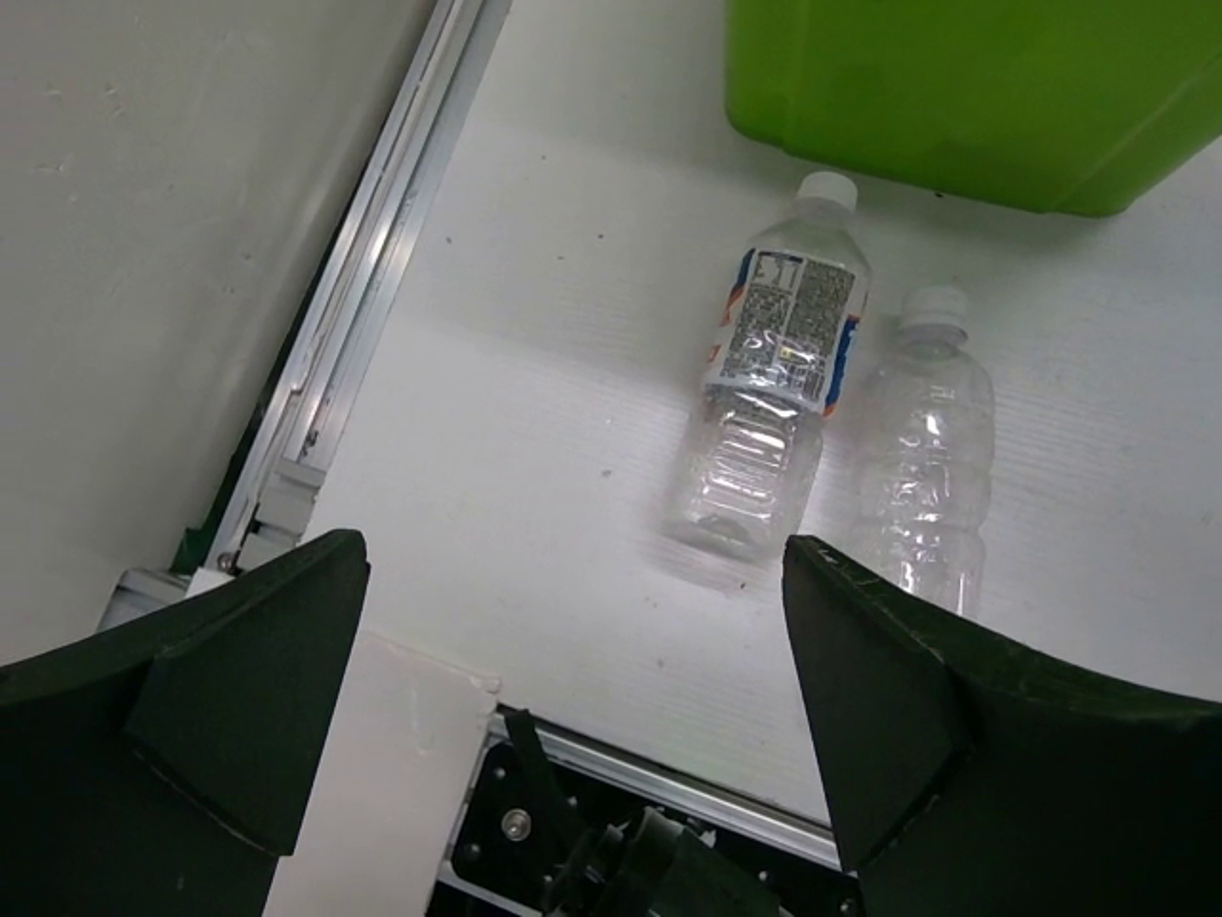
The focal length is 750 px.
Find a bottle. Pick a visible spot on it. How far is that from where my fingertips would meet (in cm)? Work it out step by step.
Where the fingertips would meet: at (569, 550), depth ≈ 14.9 cm
Bottle: at (795, 304), depth ≈ 34.7 cm
Ahead = object depth - fingertip depth = 34.7 - 14.9 = 19.8 cm
Right of the fingertips ≈ 9.8 cm
Down from the fingertips ≈ -9.1 cm
Distance = √(ahead² + right² + down²) = √(19.8² + 9.8² + (-9.1)²) = 23.9 cm
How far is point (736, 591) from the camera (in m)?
0.391
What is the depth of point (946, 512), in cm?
34.5
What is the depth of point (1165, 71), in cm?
29.2
